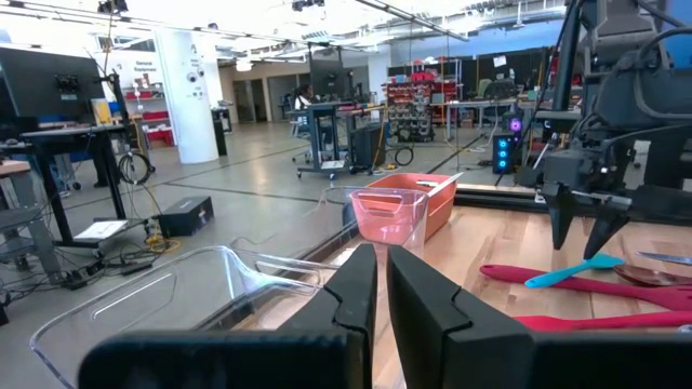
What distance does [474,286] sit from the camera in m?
0.37

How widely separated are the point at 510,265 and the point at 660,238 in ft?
0.61

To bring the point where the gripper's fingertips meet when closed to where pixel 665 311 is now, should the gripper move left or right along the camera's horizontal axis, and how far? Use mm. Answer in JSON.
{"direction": "right", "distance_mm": 270}

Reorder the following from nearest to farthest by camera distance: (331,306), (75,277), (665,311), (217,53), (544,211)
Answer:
1. (331,306)
2. (665,311)
3. (544,211)
4. (75,277)
5. (217,53)

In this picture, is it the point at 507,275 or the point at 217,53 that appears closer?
the point at 507,275

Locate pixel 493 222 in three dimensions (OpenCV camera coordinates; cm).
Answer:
(20.4, 3.4, 49.4)

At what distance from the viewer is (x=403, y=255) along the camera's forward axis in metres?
0.10

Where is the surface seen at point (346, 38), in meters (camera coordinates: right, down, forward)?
(-0.032, -2.028, 4.437)

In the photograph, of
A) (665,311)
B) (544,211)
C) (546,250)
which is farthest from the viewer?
(544,211)

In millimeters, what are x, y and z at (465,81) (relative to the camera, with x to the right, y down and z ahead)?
(1423, -1420, 4264)

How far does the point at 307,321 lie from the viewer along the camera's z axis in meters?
0.06

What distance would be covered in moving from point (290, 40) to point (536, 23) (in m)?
3.02

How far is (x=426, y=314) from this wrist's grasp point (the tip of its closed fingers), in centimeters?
4.2

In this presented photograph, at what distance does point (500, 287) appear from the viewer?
0.36 meters

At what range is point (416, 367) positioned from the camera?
0.07m

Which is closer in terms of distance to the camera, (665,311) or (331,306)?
(331,306)

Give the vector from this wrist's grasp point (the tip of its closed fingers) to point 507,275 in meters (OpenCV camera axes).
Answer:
(0.158, 0.063, 0.259)

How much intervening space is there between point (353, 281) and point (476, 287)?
1.063ft

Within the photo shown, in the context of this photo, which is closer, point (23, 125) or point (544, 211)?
point (544, 211)

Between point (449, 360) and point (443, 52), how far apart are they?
16.178 ft

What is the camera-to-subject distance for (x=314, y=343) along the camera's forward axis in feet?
0.12

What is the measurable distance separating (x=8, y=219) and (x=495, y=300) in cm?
216.5

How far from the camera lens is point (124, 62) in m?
4.07

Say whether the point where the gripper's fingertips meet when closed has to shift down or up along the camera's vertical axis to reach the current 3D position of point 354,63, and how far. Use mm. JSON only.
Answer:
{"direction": "up", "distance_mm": 1715}

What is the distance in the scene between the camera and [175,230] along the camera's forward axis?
243.0 cm

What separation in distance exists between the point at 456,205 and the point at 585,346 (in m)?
0.56

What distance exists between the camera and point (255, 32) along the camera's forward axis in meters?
4.32
